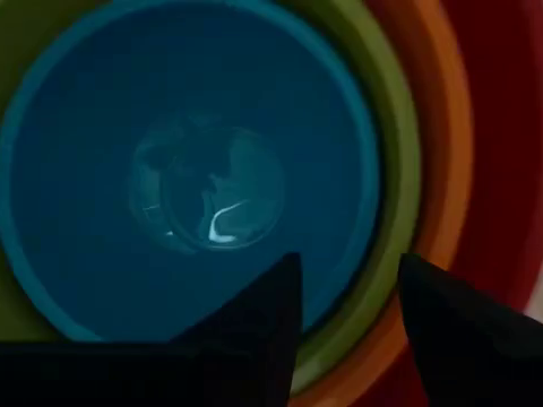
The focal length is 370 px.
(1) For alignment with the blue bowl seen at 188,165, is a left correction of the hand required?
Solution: Yes
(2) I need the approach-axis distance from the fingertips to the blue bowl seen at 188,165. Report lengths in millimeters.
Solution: 82 mm or so.
